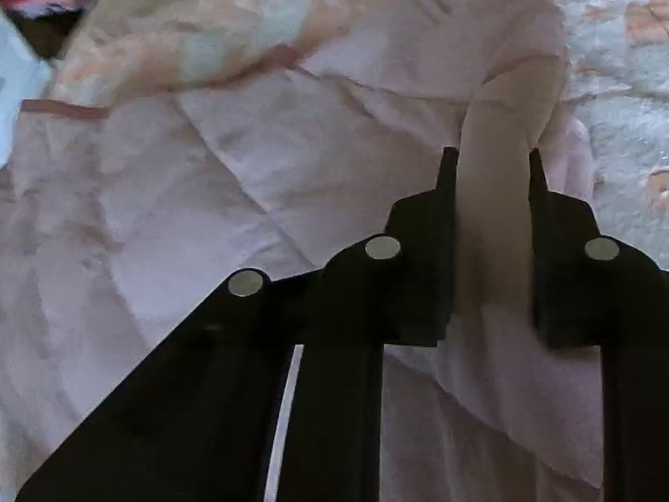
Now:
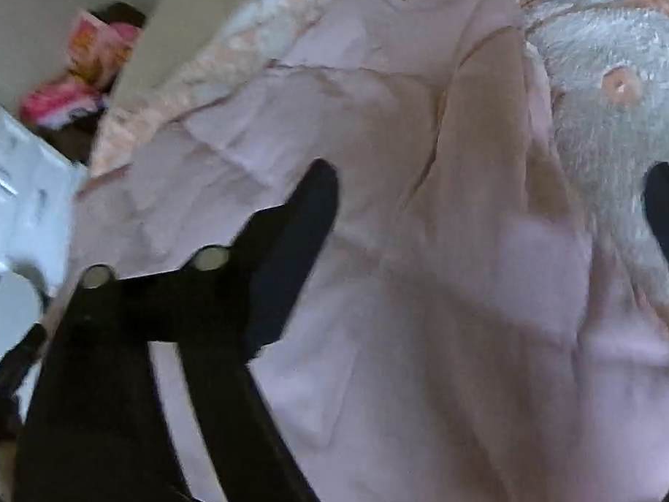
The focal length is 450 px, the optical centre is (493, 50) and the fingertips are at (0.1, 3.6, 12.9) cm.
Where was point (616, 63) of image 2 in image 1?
[665, 166]
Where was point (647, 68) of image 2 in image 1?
out of view
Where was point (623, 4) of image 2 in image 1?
out of view
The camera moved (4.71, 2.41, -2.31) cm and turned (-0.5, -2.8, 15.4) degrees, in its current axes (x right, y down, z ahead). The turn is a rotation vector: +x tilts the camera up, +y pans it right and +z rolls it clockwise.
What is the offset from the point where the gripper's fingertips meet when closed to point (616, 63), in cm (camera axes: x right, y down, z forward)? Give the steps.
In image 1: (665, 166)
Lens distortion: too large to triangulate
Depth ≈ 23.8 cm
Right of the camera ≈ 6.7 cm
Down from the camera ≈ 0.7 cm
From the fingertips = (right, down, depth) − fingertips = (6.7, 0.7, 23.8) − (0.1, 3.6, 12.9) = (6.6, -2.9, 10.9) cm
Between the fingers? no
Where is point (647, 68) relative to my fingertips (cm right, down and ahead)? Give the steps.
In image 1: out of view, so can't triangulate
Depth ≈ 22.7 cm
Right of the camera ≈ 8.1 cm
Down from the camera ≈ 0.9 cm
From the fingertips = (right, down, depth) − fingertips = (8.1, 0.9, 22.7) − (0.1, 3.6, 12.9) = (8.0, -2.7, 9.8) cm
Between the fingers? no
